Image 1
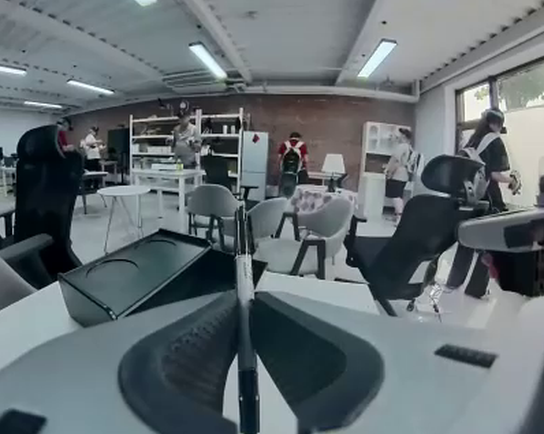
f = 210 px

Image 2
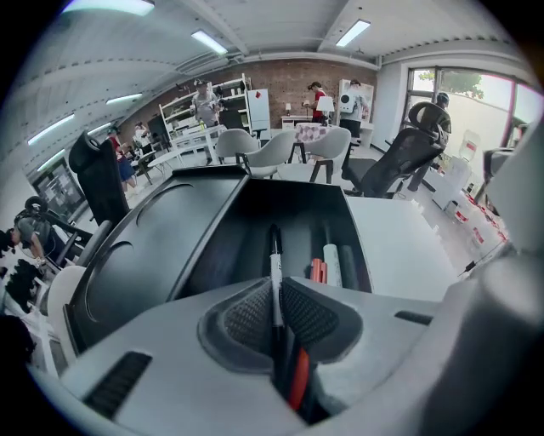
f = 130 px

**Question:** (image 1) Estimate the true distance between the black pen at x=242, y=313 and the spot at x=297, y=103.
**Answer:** 4.76 m

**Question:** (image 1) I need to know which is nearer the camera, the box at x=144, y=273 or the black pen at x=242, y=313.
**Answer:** the black pen

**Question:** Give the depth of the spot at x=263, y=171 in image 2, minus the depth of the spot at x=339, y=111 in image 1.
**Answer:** -3.03 m

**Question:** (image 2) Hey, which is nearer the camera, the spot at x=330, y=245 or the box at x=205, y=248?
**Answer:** the box at x=205, y=248

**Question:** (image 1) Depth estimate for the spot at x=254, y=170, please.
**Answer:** 4.00 m

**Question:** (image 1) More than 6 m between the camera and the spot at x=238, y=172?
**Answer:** no

